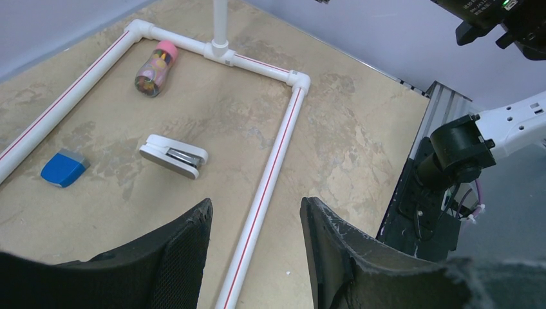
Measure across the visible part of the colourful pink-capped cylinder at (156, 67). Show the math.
Physical span ≈ 4.2 cm
Endpoints: (147, 61), (167, 74)
Span in pixels = √((167 − 147)² + (74 − 61)²) = 24 px
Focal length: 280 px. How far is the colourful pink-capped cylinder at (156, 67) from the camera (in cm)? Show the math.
Depth = focal length × physical span / span in pixels = 280 × 4.2 / 24 = 49.0 cm
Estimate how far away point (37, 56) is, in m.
0.540
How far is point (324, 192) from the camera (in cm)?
48.3
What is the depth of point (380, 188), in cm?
50.4
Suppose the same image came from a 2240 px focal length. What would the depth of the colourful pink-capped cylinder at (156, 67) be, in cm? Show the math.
Depth = focal length × physical span / span in pixels = 2240 × 4.2 / 24 = 392.0 cm
